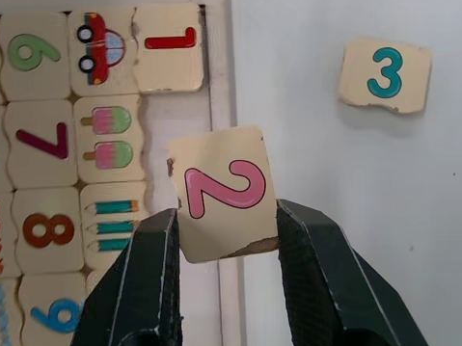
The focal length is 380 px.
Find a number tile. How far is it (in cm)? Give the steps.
Pixel: (385, 74)
Endpoints: (343, 68), (427, 82)
Size in pixels = √((427 − 343)² + (82 − 68)²) = 85 px
Physical size ≈ 3.7 cm
Depth = focal length × physical size / size in pixels = 380 × 3.7 / 85 = 16.5 cm
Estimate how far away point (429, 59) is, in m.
0.161
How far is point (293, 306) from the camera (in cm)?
8.7
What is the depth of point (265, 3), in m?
0.160
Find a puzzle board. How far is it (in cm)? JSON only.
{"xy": [55, 96], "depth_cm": 15.6}
